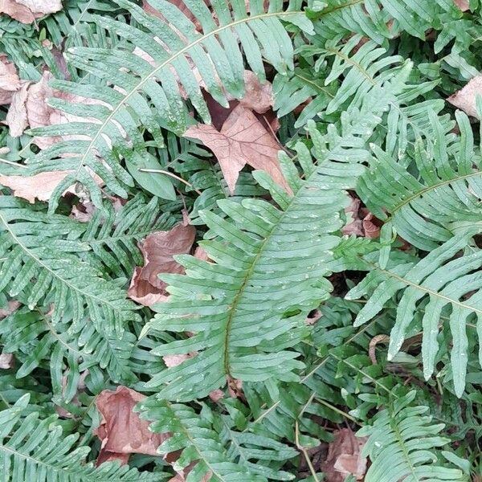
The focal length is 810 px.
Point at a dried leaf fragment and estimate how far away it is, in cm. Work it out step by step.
Location: (241, 146)
Edges: (198, 124), (290, 189)
Size in the image = √((290 - 198)² + (189 - 124)²) = 113 px
Physical size ≈ 8.6 cm
Depth = focal length × physical size / size in the image = 810 × 8.6 / 113 = 61.6 cm
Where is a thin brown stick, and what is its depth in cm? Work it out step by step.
Location: (169, 174)
Edges: (139, 168), (202, 193)
Size in the image = √((202 - 139)² + (193 - 168)²) = 68 px
Physical size ≈ 5.2 cm
Depth = focal length × physical size / size in the image = 810 × 5.2 / 68 = 61.9 cm
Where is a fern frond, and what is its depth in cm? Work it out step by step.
Location: (266, 265)
Edges: (179, 398), (408, 65)
Size in the image = √((408 - 179)² + (398 - 65)²) = 404 px
Physical size ≈ 24.6 cm
Depth = focal length × physical size / size in the image = 810 × 24.6 / 404 = 49.3 cm
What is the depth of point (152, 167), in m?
0.633
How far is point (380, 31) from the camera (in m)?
0.594
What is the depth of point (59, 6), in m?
0.653
